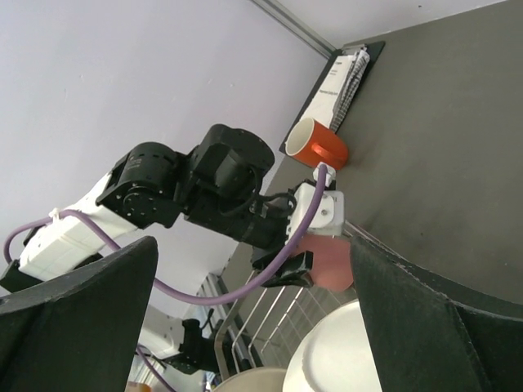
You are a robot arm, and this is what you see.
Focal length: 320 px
Prompt: If the camera's axes are x right, y down, z forward, what are the coordinates of the cup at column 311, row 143 relative to the camera, in cm?
Response: (9.0, -9.9, 57.3)

